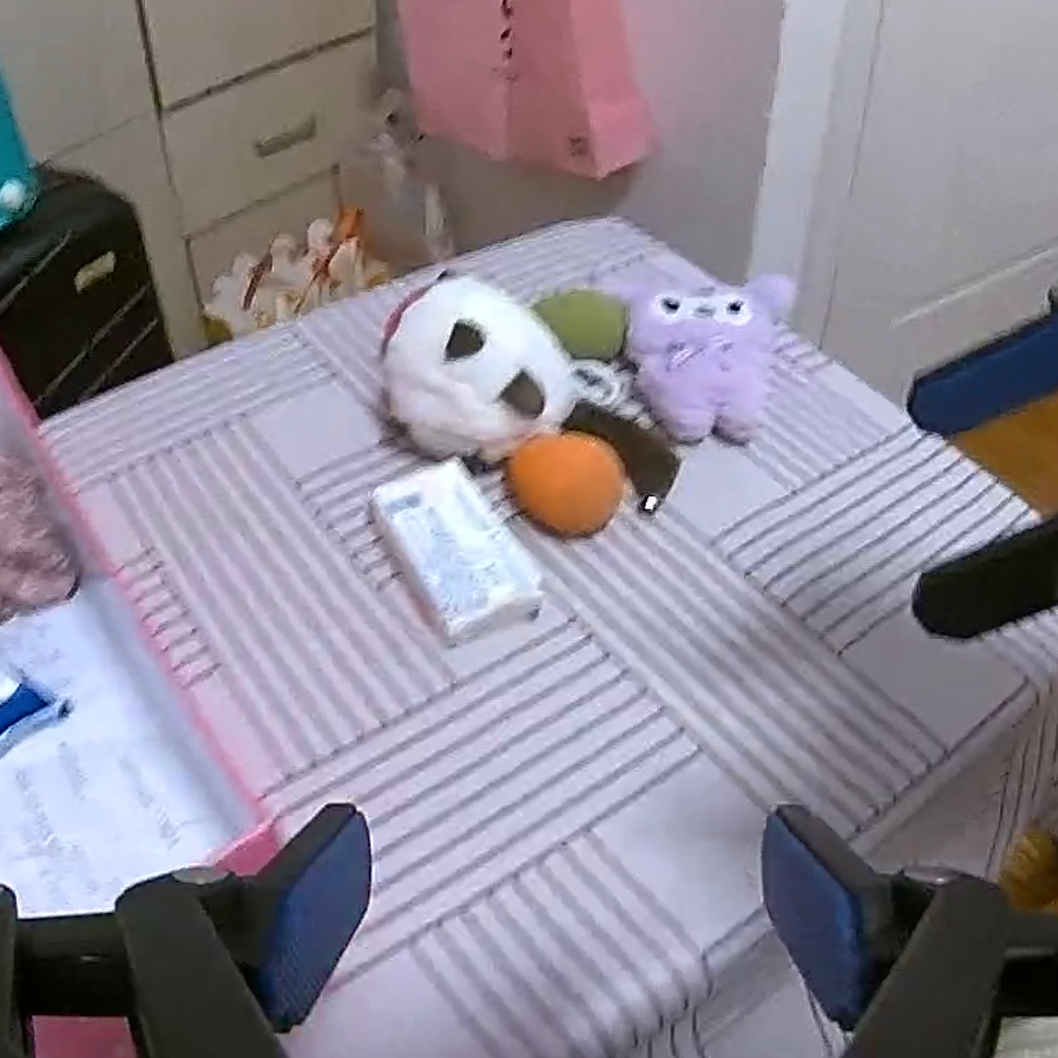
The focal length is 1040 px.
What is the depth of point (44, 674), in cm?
37.8
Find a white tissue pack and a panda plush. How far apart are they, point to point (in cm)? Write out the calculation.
White tissue pack: pixel (457, 552), depth ≈ 40.0 cm
Panda plush: pixel (470, 376), depth ≈ 42.5 cm
Offset across the image ≈ 7.4 cm
Depth offset = 42.5 − 40.0 = 2.5 cm
Straight-line distance = √(offset across the image² + depth offset²) = √(7.4² + 2.5²) = 7.8 cm
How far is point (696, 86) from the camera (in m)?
0.947
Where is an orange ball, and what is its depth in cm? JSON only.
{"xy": [570, 483], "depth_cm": 42.0}
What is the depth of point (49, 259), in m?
0.876
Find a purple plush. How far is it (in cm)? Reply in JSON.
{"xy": [712, 356], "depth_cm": 46.9}
